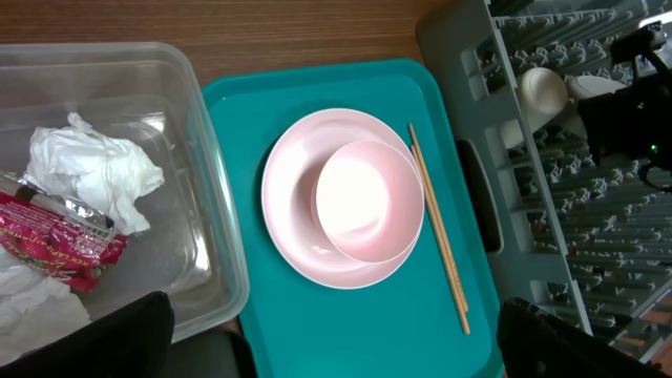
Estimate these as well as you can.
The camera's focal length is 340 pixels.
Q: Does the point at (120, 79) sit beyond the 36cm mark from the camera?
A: no
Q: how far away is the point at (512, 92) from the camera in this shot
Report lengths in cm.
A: roughly 37cm
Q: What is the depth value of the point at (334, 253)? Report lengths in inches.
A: roughly 14in
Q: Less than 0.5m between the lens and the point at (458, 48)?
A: yes
